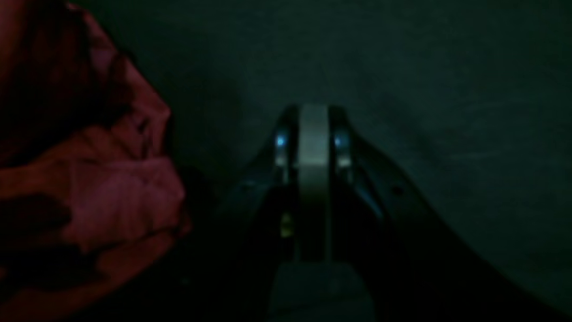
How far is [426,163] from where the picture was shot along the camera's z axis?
0.187 metres

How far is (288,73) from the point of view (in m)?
0.189

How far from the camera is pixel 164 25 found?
19.3 centimetres

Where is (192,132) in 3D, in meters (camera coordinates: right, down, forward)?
(-0.049, -0.015, 0.197)

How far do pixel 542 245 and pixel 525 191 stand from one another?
1.28 inches

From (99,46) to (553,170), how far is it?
24.6 cm

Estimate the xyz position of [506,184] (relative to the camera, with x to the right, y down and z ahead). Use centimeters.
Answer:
(12.0, 1.3, 18.4)

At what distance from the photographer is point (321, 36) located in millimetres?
186

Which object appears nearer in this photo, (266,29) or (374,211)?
(374,211)

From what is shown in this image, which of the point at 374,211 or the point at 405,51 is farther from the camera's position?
the point at 405,51

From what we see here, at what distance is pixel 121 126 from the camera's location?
18.2cm

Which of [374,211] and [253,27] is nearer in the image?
[374,211]

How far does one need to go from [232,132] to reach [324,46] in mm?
67

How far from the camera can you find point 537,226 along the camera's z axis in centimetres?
18.5

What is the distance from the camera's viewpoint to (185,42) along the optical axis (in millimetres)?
193

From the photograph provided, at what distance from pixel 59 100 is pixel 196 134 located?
6.2cm

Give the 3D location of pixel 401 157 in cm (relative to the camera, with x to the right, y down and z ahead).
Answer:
(6.2, -0.2, 18.8)

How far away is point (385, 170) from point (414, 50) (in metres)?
0.124

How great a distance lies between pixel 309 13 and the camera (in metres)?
0.185

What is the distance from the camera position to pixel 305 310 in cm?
20.1
